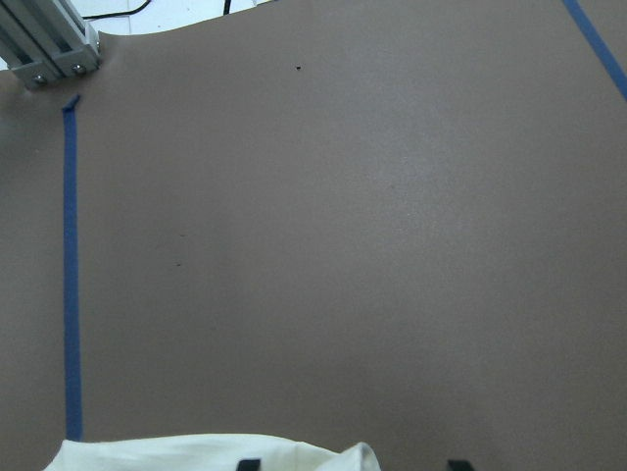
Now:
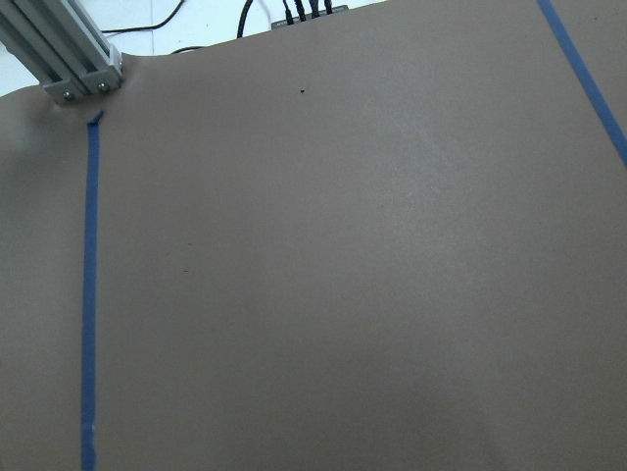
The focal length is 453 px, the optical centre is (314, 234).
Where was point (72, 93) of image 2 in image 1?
[44, 77]
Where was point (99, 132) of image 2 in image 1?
[76, 118]
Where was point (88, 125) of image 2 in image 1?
[63, 110]
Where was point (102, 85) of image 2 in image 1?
[77, 67]
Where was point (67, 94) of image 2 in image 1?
[38, 78]
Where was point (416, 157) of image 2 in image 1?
[426, 134]
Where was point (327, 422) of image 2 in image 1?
[346, 424]
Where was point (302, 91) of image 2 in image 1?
[298, 68]
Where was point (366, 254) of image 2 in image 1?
[378, 239]
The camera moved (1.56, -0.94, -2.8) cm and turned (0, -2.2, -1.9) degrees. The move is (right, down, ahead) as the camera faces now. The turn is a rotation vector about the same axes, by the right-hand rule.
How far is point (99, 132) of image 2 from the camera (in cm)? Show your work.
In image 1: (76, 118)
Lens distortion: small
Corrected for the turn = (76, 118) rotated by (0, 2.2, 1.9) degrees = (102, 113)
Shift in y = 113 − 132 = -19 px
Pixels from centre = 113 − 234 = -121 px
Depth = (focal length × move down − pixels from centre × move ahead) ÷ shift = (453 × (-0.94) − (-121) × (-2.8)) ÷ (-19) = (-425.82 − 338.8) ÷ (-19) = -764.62 ÷ (-19) = 40.2 cm
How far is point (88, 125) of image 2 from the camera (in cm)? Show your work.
In image 1: (63, 110)
Lens distortion: small
Corrected for the turn = (63, 110) rotated by (0, 2.2, 1.9) degrees = (89, 105)
Shift in y = 105 − 125 = -20 px
Pixels from centre = 105 − 234 = -129 px
Depth = (focal length × move down − pixels from centre × move ahead) ÷ shift = (453 × (-0.94) − (-129) × (-2.8)) ÷ (-20) = (-425.82 − 361.2) ÷ (-20) = -787.02 ÷ (-20) = 39.4 cm
